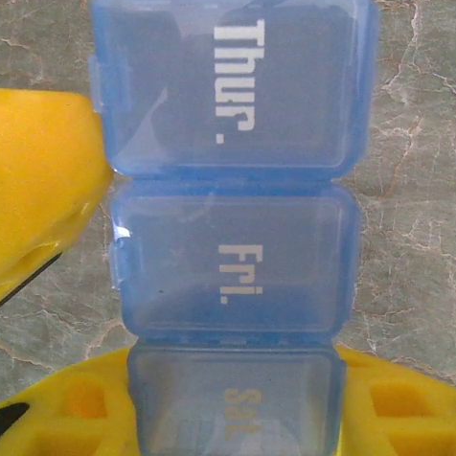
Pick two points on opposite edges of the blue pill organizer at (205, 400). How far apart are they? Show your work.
True size ≈ 3.8 cm
Opposite edges: (132, 399), (341, 399)
Size in the image = 341 - 132 = 209 px
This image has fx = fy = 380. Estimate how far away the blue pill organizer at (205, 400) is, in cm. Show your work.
Distance = focal length · true size / size in the image = 380 · 3.8 / 209 = 6.9 cm
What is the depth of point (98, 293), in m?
0.229
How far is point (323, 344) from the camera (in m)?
0.067
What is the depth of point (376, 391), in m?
0.070
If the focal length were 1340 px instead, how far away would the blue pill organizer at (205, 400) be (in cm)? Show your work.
Distance = focal length · true size / size in the image = 1340 · 3.8 / 209 = 24.4 cm
